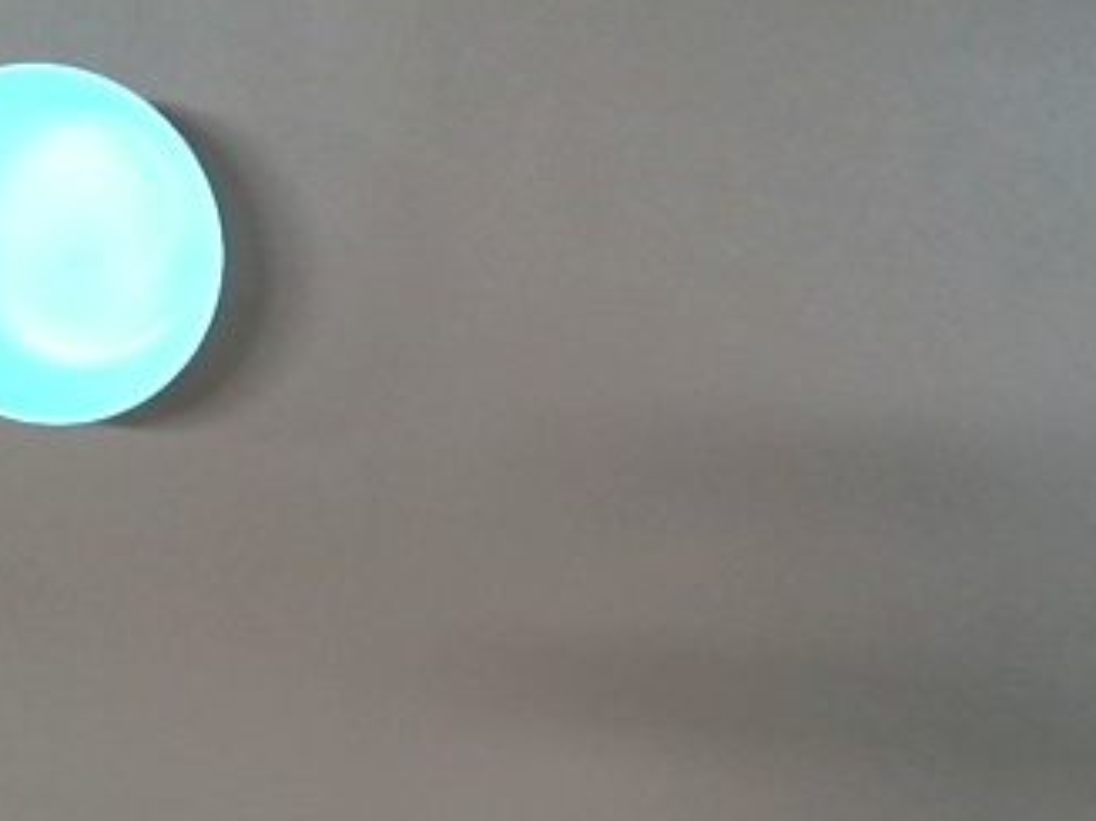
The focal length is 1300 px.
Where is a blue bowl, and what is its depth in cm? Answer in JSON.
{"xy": [51, 242], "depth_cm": 47.0}
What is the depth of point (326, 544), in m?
0.502
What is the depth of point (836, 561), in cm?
49.7
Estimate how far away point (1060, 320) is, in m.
0.472
